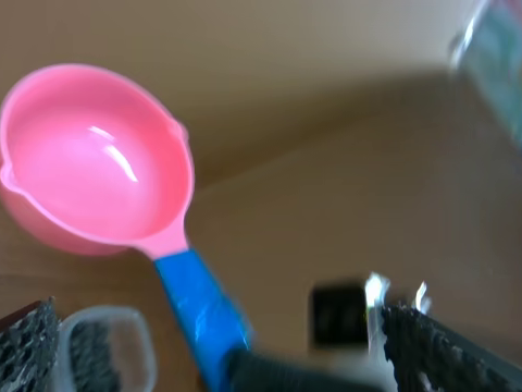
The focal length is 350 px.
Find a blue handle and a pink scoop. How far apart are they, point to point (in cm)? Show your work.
Blue handle: at (209, 316), depth: about 13.3 cm
Pink scoop: at (90, 136), depth: about 15.7 cm
Gap in the image plane: about 9.0 cm
Depth gap = 15.7 - 13.3 = 2.4 cm
Total distance = sqrt(gap in the image plane^2 + depth gap^2) = sqrt(9.0^2 + 2.4^2) = 9.3 cm
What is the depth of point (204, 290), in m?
0.136
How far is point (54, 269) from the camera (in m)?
0.475
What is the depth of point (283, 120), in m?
0.711
